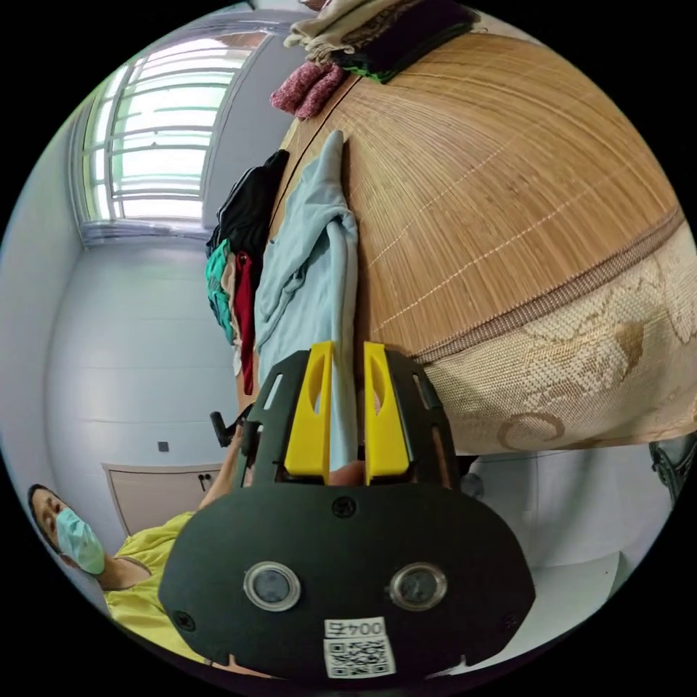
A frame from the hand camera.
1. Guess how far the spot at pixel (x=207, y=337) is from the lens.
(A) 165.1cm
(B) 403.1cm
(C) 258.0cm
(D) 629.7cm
C
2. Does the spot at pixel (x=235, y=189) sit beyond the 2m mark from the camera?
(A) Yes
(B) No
B
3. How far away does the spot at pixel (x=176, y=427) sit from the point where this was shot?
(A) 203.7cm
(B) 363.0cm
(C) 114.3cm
A
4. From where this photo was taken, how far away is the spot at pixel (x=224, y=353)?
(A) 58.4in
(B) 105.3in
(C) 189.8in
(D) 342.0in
B
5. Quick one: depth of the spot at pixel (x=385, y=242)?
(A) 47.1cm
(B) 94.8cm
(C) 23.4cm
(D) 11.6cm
C
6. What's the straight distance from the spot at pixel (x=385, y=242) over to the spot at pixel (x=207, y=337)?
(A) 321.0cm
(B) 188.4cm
A
